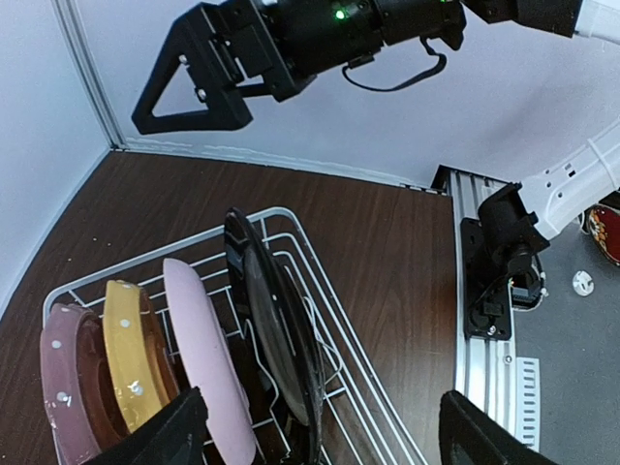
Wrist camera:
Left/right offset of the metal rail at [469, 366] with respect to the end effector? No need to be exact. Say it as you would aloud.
Right by nineteen centimetres
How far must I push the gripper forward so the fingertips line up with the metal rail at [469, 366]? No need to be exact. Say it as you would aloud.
Twenty centimetres
